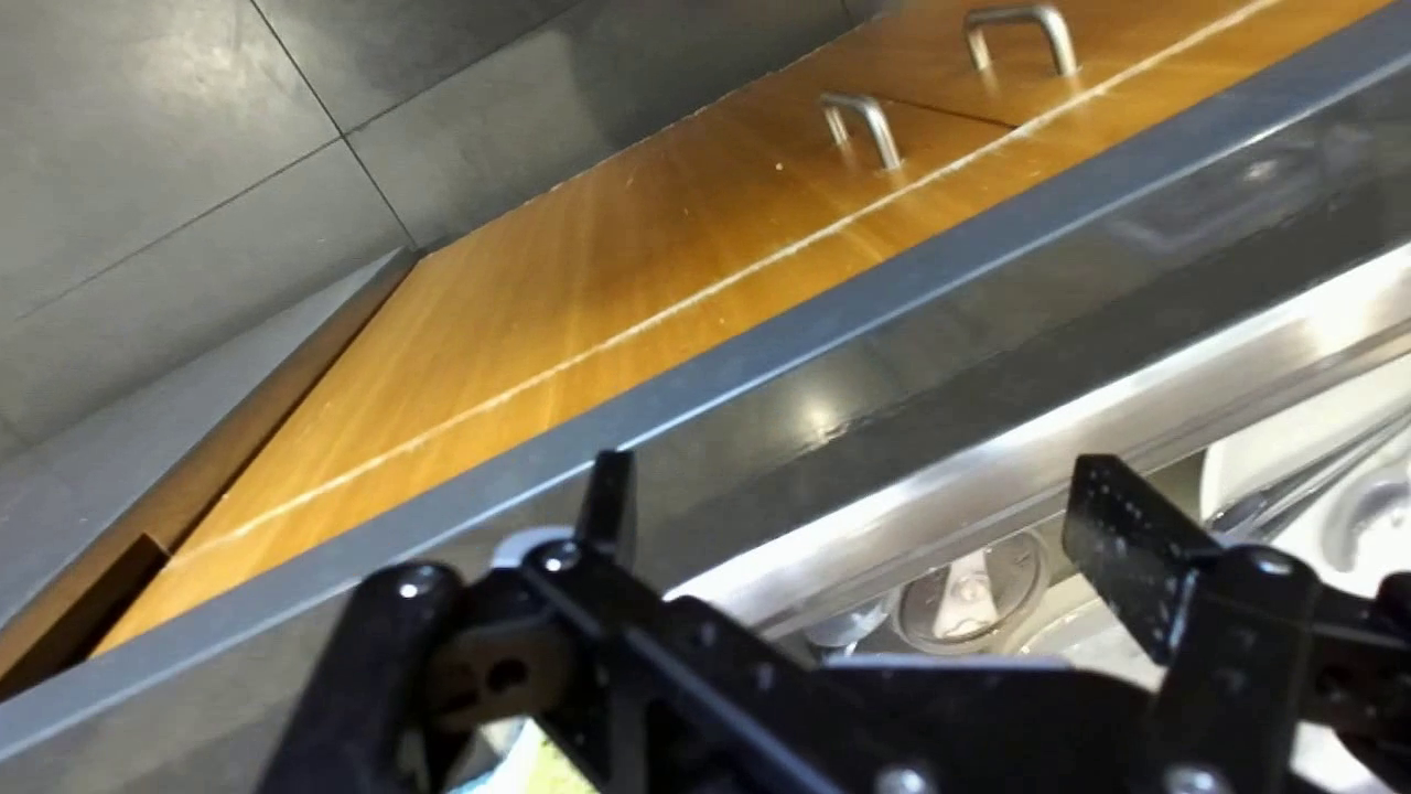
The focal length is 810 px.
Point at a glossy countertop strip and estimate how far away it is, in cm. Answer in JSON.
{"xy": [159, 720], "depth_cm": 23.8}
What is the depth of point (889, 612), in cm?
36.4
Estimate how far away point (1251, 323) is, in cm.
21.6
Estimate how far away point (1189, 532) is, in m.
0.127
